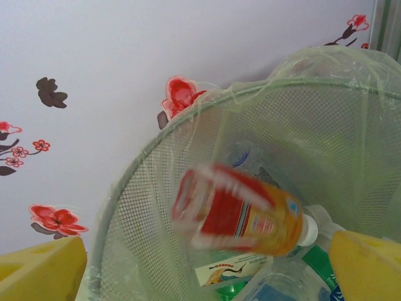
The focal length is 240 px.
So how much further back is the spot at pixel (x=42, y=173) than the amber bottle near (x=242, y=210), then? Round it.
19 cm
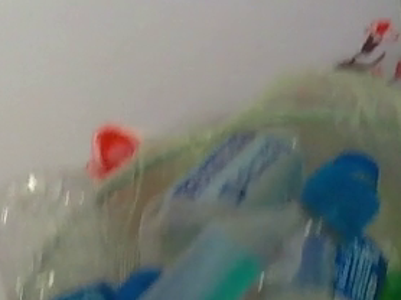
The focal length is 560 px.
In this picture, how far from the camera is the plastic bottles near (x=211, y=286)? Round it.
23 cm
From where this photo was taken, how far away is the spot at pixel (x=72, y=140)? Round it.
46 cm
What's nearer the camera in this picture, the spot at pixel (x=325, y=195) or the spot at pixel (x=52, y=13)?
The spot at pixel (x=325, y=195)
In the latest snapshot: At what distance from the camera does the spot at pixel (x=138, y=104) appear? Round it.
46 cm
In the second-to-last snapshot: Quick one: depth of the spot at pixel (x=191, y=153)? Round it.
25 cm
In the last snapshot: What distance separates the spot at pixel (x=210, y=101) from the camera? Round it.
48 cm
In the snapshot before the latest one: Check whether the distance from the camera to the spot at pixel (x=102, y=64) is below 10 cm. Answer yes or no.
No
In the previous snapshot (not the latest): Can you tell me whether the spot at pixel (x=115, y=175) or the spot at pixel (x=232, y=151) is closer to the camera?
The spot at pixel (x=232, y=151)
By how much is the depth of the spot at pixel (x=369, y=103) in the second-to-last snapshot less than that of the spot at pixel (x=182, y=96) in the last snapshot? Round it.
28 cm
